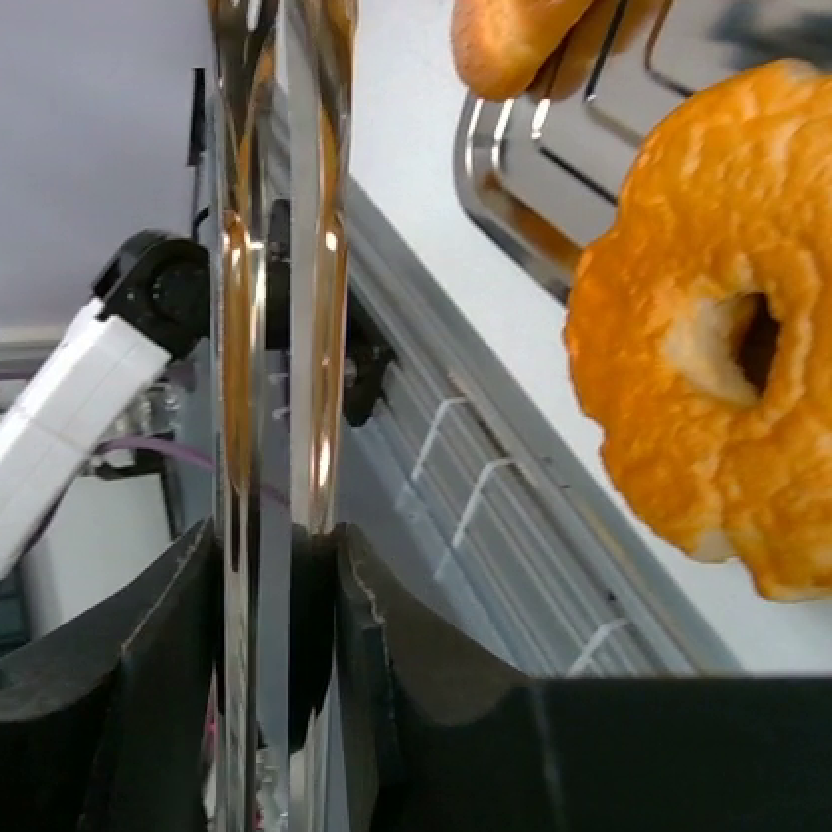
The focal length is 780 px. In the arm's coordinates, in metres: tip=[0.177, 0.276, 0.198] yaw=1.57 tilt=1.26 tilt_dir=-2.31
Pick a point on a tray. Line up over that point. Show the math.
Tray: at (680, 24)
Where the gripper would land: (761, 471)
Gap right in the picture ≈ -0.076 m
Gap up in the picture ≈ 0.135 m
Picture right, in the arm's axes = (cos(yaw), sin(yaw)) = (cos(1.57), sin(1.57)) = (0.001, 1.000)
Picture up, in the arm's axes = (-sin(yaw), cos(yaw)) = (-1.000, 0.001)
Move = gap right × picture right + gap up × picture up = -0.076 × (0.001, 1.000) + 0.135 × (-1.000, 0.001) = (-0.135, -0.076) m
Goal = tip + move = (0.177, 0.276) + (-0.135, -0.076) = (0.042, 0.200) m
Length of the move = √((-0.135)² + (-0.076)²) = 0.155 m
Lined up before the move (within 0.02 m)? 0.155 ≥ 0.02, so no
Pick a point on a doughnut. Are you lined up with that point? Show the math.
Doughnut: at (785, 195)
Where the gripper would land: (761, 471)
Gap right in the picture ≈ -0.004 m
Gap up in the picture ≈ 0.070 m
Picture right, in the arm's axes = (cos(yaw), sin(yaw)) = (cos(1.57), sin(1.57)) = (0.001, 1.000)
Picture up, in the arm's axes = (-sin(yaw), cos(yaw)) = (-1.000, 0.001)
Move = gap right × picture right + gap up × picture up = -0.004 × (0.001, 1.000) + 0.070 × (-1.000, 0.001) = (-0.070, -0.004) m
Goal = tip + move = (0.177, 0.276) + (-0.070, -0.004) = (0.107, 0.272) m
Length of the move = √((-0.070)² + (-0.004)²) = 0.070 m
Lined up (within 0.02 m)? 0.070 ≥ 0.02, so no
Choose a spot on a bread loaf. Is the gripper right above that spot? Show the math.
Bread loaf: at (517, 6)
Where the gripper would land: (761, 471)
Gap right in the picture ≈ -0.126 m
Gap up in the picture ≈ 0.151 m
Picture right, in the arm's axes = (cos(yaw), sin(yaw)) = (cos(1.57), sin(1.57)) = (0.001, 1.000)
Picture up, in the arm's axes = (-sin(yaw), cos(yaw)) = (-1.000, 0.001)
Move = gap right × picture right + gap up × picture up = -0.126 × (0.001, 1.000) + 0.151 × (-1.000, 0.001) = (-0.151, -0.126) m
Goal = tip + move = (0.177, 0.276) + (-0.151, -0.126) = (0.026, 0.150) m
Length of the move = √((-0.151)² + (-0.126)²) = 0.197 m
Lined up (within 0.02 m)? 0.197 ≥ 0.02, so no
